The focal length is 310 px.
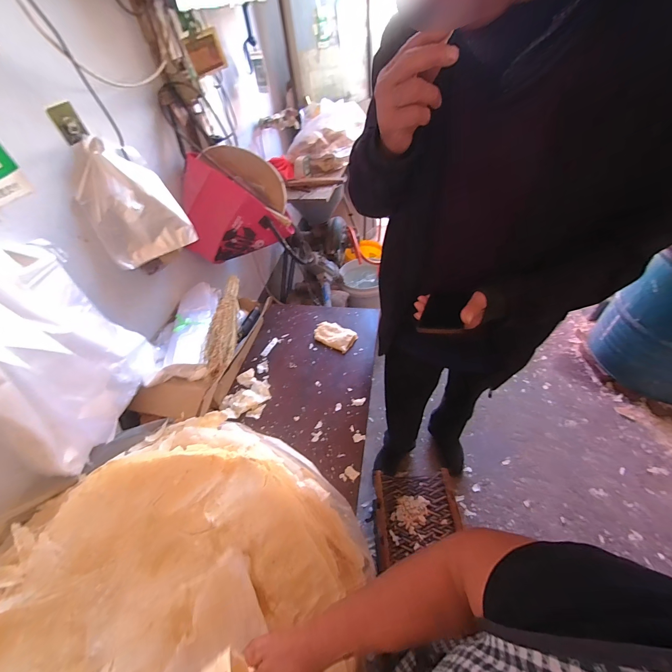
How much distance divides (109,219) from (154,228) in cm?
9.1

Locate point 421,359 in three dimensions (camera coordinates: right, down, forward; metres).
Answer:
(0.248, 0.067, 0.902)

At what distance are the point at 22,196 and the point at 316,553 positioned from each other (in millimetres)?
796

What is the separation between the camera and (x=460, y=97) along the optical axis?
45.3cm

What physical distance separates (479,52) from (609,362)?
173.3 centimetres

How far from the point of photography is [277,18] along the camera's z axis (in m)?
1.405

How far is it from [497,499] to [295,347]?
1063 millimetres

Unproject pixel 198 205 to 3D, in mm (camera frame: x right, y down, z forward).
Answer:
(-414, -395, 939)

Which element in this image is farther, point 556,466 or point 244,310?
point 556,466

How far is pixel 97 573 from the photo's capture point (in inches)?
19.84

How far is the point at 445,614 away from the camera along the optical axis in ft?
0.994

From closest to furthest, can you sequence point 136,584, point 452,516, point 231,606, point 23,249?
point 231,606 → point 136,584 → point 23,249 → point 452,516

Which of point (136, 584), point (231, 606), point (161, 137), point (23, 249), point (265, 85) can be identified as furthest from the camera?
point (265, 85)

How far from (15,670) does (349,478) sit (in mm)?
556

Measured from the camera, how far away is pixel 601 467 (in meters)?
1.312

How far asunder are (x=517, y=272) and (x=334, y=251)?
3.566ft

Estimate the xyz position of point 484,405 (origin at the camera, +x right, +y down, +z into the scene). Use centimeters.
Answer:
(74.4, 34.9, 156.3)

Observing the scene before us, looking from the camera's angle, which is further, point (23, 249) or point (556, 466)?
point (556, 466)

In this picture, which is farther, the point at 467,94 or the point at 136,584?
the point at 136,584

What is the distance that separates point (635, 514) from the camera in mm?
1178

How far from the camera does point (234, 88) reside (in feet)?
4.094

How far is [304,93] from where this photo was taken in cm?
164.1

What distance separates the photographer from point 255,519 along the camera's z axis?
478mm
